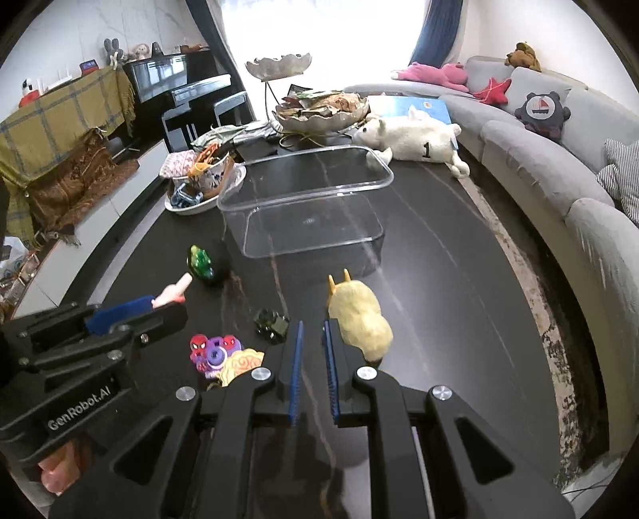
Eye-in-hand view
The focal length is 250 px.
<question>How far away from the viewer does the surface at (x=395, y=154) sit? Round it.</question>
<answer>approximately 0.5 m</answer>
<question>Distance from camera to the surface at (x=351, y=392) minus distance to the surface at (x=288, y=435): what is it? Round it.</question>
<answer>approximately -0.1 m</answer>
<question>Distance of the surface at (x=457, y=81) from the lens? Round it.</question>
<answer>approximately 1.6 m</answer>
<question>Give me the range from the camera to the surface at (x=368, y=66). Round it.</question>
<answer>approximately 2.0 m</answer>
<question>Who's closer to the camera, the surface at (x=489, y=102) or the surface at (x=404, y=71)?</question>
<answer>the surface at (x=489, y=102)</answer>
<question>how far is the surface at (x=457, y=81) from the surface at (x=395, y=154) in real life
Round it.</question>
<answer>approximately 2.1 m</answer>
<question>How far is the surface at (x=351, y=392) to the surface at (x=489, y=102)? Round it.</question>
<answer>approximately 2.2 m</answer>
